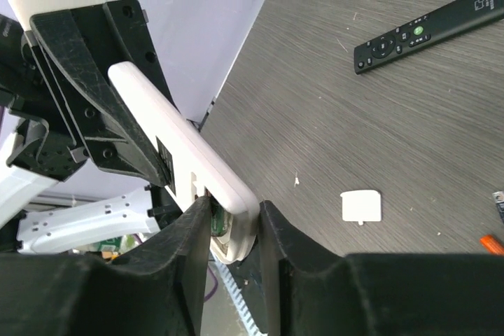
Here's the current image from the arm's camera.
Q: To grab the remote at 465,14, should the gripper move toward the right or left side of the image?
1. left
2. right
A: 2.
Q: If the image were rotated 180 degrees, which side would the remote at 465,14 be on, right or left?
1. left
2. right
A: 1.
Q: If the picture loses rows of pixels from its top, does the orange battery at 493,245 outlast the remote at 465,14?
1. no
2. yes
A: 2.
